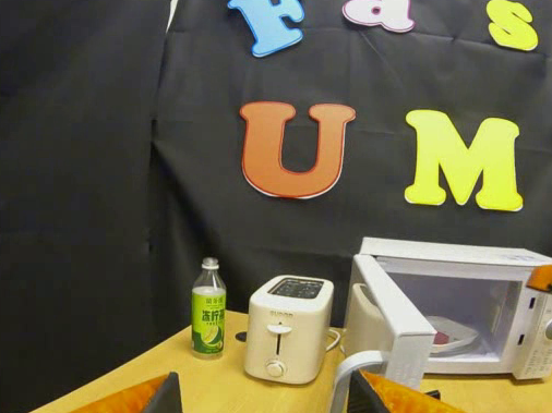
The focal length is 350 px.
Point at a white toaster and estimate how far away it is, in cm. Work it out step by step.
Position in the image: (292, 302)
Edges: (247, 324), (326, 334)
Size in the image = √((326 − 247)² + (334 − 324)²) = 80 px
Real size ≈ 11.9 cm
Distance = focal length × real size / size in the image = 350 × 11.9 / 80 = 52.1 cm
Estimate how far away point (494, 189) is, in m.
0.797
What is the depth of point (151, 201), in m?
0.918
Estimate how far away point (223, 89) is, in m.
0.922
